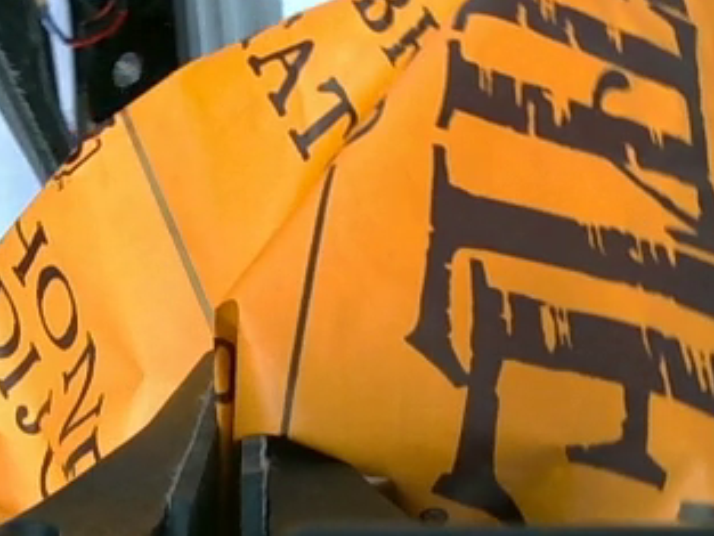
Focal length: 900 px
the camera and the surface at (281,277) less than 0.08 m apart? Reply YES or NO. NO
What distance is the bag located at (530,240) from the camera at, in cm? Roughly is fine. 13 cm
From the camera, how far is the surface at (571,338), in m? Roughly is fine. 0.12 m
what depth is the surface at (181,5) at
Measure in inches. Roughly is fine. 19 in
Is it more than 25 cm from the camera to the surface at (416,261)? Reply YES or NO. NO
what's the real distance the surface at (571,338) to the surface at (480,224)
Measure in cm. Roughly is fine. 2 cm
